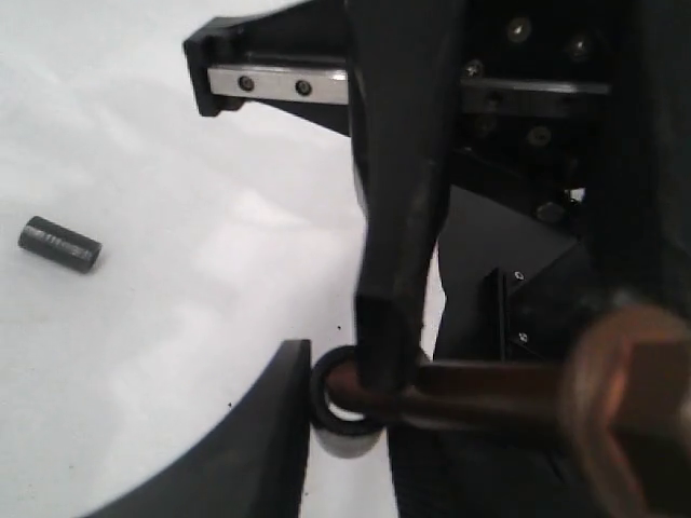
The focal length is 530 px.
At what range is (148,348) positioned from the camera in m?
0.253

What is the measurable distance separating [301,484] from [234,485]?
0.149ft

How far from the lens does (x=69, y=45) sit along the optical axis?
0.357 metres

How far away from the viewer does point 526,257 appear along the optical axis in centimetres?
47.0

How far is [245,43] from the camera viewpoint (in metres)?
0.141

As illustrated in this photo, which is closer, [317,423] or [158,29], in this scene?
[317,423]

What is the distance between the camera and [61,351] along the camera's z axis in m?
0.233

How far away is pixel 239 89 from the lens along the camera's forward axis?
0.471 ft

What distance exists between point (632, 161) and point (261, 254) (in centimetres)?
26.4

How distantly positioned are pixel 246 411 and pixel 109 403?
0.174 meters

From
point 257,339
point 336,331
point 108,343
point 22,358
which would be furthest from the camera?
point 336,331

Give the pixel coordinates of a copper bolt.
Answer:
[485,384]

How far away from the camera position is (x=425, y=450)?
0.260ft

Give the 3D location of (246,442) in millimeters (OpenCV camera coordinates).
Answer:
(-14, 29, 76)

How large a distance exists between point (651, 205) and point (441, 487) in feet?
0.150

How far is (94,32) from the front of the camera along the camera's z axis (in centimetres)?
37.7

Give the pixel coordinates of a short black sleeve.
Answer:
(341,409)

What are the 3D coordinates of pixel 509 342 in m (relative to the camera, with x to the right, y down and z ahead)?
(0.115, 0.076, 0.379)

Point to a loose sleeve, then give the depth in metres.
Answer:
(59, 243), 0.254 metres
